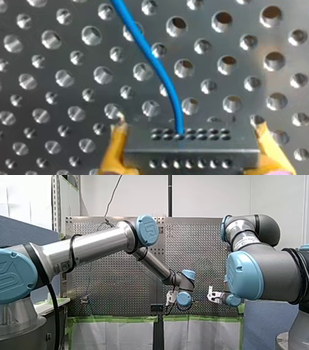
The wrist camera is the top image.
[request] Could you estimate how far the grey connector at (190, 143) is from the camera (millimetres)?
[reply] 116 millimetres
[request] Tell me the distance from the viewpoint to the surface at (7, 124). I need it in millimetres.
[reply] 211 millimetres
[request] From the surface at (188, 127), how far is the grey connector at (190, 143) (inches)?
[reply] 0.3 inches
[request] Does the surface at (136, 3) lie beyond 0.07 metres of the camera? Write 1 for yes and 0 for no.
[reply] 1
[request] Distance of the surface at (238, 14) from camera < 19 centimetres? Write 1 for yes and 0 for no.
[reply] 1
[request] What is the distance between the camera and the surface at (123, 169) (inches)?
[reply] 4.6 inches
